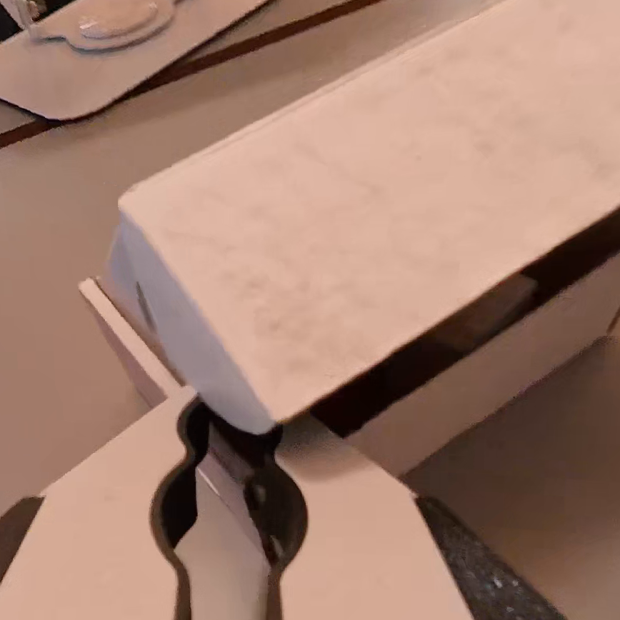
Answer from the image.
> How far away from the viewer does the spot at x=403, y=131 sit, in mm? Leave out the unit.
121
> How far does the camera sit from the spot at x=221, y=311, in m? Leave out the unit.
0.098
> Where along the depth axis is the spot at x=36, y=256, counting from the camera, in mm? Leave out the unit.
304
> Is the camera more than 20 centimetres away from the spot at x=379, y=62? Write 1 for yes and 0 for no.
0
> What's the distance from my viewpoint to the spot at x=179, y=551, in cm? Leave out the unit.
17.8
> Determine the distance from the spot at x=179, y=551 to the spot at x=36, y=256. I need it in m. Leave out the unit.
0.195
